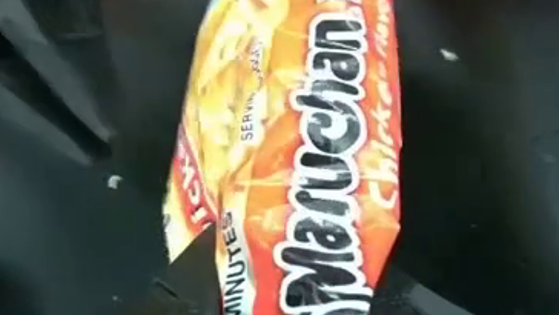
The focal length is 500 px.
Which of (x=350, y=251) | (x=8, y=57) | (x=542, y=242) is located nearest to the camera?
(x=350, y=251)

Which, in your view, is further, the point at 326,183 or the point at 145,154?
the point at 145,154

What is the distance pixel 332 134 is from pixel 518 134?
84 mm

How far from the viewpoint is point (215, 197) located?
0.096 meters

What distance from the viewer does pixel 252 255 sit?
0.249 feet

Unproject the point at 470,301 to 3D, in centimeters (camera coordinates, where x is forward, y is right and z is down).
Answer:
(14.1, 5.2, 3.9)

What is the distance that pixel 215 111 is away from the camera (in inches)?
4.02

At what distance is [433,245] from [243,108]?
84 mm

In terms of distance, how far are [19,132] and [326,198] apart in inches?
11.39

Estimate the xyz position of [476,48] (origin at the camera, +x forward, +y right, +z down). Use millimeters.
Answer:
(158, 59, -33)

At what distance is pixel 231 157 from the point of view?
0.090 meters

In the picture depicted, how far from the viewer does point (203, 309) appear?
0.217 ft

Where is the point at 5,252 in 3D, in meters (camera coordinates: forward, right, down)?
(0.283, -0.163, 0.057)

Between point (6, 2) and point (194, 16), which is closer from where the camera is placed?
point (6, 2)

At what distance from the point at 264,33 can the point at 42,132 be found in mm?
110

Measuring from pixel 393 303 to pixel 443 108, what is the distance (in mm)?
100

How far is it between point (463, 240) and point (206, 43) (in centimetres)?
9.0

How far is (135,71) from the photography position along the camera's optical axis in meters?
0.252

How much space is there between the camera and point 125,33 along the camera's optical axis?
0.266 metres

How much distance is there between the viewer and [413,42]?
0.557ft

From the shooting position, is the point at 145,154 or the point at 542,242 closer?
the point at 542,242

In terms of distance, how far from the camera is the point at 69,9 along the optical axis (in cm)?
16.7

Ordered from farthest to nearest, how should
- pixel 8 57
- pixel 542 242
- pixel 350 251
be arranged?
pixel 8 57 → pixel 542 242 → pixel 350 251
